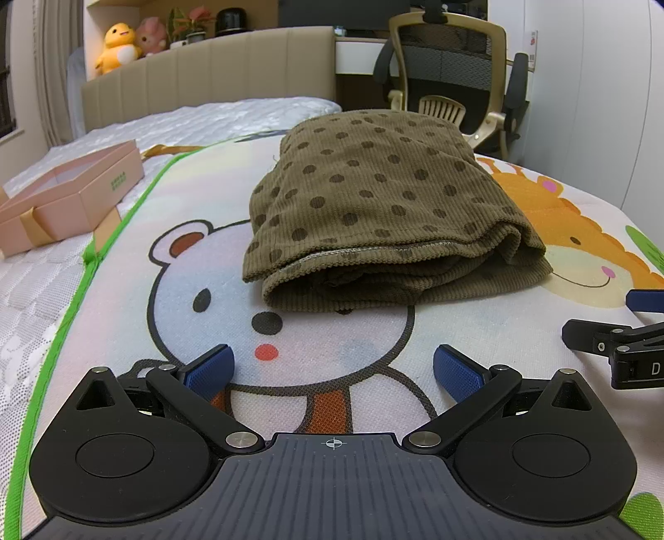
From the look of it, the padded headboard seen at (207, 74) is 44 inches from the camera.
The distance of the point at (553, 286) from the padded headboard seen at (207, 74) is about 59 inches.
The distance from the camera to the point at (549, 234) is 11 inches.
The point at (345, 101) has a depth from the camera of 52 inches.
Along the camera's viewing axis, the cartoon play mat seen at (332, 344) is 7 inches out.
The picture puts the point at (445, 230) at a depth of 8 inches.
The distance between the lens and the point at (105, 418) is 2 inches.
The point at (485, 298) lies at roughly 8 inches from the camera.
